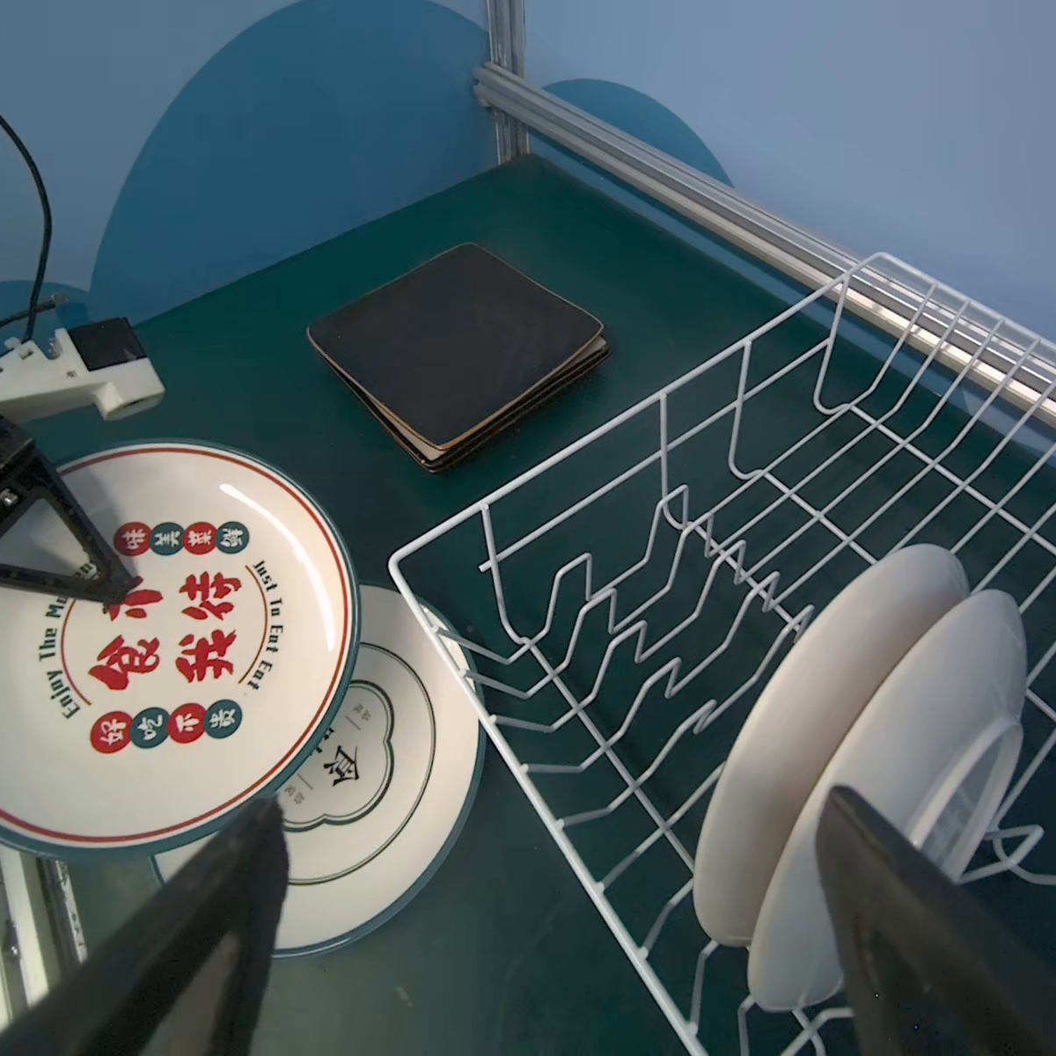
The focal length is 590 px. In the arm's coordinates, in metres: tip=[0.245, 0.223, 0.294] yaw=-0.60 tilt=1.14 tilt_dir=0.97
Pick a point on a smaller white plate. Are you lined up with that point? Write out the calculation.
Smaller white plate: pixel (378, 797)
Spot straight below the gripper: (537, 938)
Error right in the picture: about -0.096 m
Error up in the picture: about 0.065 m
Picture right, in the arm's axes = (cos(yaw), sin(yaw)) = (cos(-0.60), sin(-0.60)) = (0.825, -0.565)
Picture up, in the arm's axes = (-sin(yaw), cos(yaw)) = (0.565, 0.825)
Move = error right * picture right + error up * picture up = -0.096 * (0.825, -0.565) + 0.065 * (0.565, 0.825) = (-0.042, 0.108) m
Goal = tip + move = (0.245, 0.223) + (-0.042, 0.108) = (0.203, 0.331) m
Distance to move = sqrt((-0.042)^2 + 0.108^2) = 0.116 m
Lined up (within 0.02 m)? 0.116 >= 0.02, so no
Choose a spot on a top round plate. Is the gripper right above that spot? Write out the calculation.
Top round plate: pixel (97, 723)
Spot straight below the gripper: (537, 938)
Error right in the picture: about -0.214 m
Error up in the picture: about 0.075 m
Picture right, in the arm's axes = (cos(yaw), sin(yaw)) = (cos(-0.60), sin(-0.60)) = (0.825, -0.565)
Picture up, in the arm's axes = (-sin(yaw), cos(yaw)) = (0.565, 0.825)
Move = error right * picture right + error up * picture up = -0.214 * (0.825, -0.565) + 0.075 * (0.565, 0.825) = (-0.134, 0.183) m
Goal = tip + move = (0.245, 0.223) + (-0.134, 0.183) = (0.111, 0.406) m
Distance to move = sqrt((-0.134)^2 + 0.183^2) = 0.227 m
Lined up (within 0.02 m)? 0.227 >= 0.02, so no
